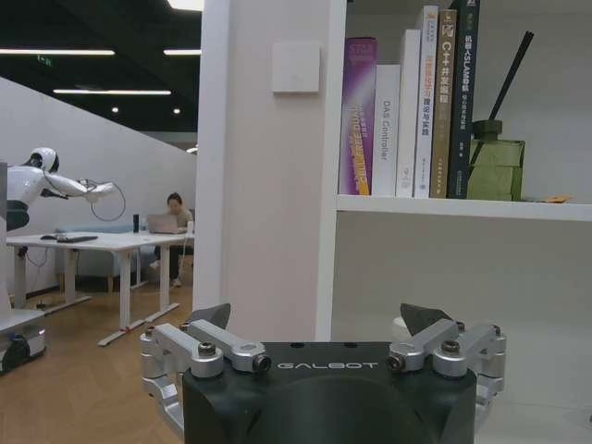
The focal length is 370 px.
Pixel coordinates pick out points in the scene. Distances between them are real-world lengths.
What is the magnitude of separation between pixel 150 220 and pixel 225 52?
3553mm

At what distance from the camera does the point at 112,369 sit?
221.4cm

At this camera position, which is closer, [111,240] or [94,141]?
[111,240]

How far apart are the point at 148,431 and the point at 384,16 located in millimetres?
1839

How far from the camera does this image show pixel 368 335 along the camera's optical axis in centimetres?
65.2

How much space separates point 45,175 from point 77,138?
2029 mm

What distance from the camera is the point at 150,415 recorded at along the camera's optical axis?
1766 mm

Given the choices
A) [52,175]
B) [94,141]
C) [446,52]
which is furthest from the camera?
[94,141]

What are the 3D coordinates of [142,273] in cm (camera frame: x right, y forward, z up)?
(-180.0, 432.7, -55.8)

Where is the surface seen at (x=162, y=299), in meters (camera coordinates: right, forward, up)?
(-1.236, 3.409, -0.681)

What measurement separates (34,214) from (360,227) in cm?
380.9

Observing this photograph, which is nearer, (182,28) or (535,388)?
(535,388)

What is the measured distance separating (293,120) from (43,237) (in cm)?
308.7

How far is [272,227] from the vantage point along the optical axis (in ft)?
2.194

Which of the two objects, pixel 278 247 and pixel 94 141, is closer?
pixel 278 247

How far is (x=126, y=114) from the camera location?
5821mm

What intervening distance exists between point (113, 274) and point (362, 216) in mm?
3853

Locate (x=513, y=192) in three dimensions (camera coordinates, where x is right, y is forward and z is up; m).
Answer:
(0.303, 0.500, 0.046)

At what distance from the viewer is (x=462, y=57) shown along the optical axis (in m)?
0.441

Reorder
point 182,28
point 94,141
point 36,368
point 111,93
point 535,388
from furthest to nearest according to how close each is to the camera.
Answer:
point 111,93
point 182,28
point 94,141
point 36,368
point 535,388

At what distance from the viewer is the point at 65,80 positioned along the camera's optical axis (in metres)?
5.845

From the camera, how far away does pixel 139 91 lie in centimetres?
573.1

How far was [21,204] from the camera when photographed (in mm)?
2231
